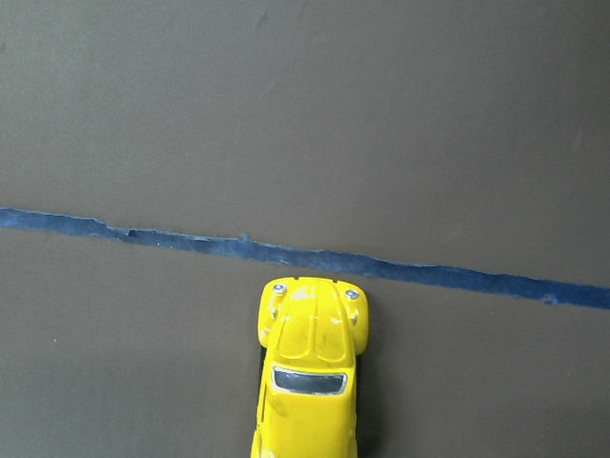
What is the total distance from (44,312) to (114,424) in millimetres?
64

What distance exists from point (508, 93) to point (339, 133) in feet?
0.261

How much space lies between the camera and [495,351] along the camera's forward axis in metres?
0.207

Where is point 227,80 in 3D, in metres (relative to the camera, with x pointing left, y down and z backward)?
(0.037, -0.071, -0.210)

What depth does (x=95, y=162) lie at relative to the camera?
213mm

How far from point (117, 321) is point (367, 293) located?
0.397 feet

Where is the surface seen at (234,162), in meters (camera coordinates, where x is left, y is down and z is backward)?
(0.033, -0.033, -0.210)

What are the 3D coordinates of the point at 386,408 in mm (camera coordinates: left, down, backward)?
(-38, 84, -210)

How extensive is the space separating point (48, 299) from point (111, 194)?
0.060 metres

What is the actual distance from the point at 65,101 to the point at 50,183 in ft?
0.132

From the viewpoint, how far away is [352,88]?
20.7 centimetres

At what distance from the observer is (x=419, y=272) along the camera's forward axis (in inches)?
8.18

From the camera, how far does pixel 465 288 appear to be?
0.680 feet

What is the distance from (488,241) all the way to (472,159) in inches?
1.53

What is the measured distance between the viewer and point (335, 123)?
0.682 feet

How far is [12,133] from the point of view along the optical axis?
0.214 m

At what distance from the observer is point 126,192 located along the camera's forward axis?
0.213 m

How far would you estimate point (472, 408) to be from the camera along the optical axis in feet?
0.682
